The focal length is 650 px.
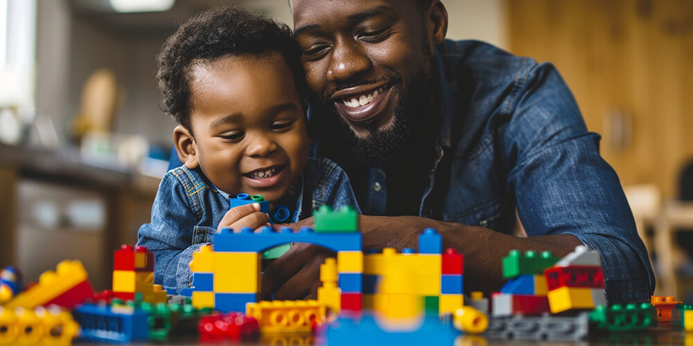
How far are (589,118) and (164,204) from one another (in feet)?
14.6

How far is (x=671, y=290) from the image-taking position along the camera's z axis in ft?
11.2

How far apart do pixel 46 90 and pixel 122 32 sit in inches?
38.5

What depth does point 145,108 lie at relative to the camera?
4.98 m

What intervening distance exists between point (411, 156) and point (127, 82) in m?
4.04

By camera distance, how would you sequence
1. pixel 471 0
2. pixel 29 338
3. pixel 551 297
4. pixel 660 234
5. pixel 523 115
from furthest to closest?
pixel 471 0 → pixel 660 234 → pixel 523 115 → pixel 551 297 → pixel 29 338

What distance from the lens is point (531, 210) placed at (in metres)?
1.23

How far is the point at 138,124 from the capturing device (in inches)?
197

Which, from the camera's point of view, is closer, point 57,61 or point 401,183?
point 401,183

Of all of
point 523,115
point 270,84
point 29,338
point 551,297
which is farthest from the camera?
point 523,115

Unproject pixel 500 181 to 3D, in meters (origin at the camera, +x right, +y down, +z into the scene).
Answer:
(0.33, 0.02, 1.39)

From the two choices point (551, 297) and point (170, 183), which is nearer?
point (551, 297)

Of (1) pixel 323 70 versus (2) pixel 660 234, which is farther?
(2) pixel 660 234

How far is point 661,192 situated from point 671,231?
1.26m

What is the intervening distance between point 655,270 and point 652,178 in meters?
1.45

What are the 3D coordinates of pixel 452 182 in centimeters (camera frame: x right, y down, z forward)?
(22, 2, 137)

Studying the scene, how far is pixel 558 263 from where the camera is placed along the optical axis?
0.64 meters

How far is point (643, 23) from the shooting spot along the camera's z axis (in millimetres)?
4855

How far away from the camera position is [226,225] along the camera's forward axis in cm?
84

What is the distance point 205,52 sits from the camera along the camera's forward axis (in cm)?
109

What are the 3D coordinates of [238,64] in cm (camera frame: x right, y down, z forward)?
(-18, -18, 106)

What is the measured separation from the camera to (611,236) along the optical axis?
1.06 meters

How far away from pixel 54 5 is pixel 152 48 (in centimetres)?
93
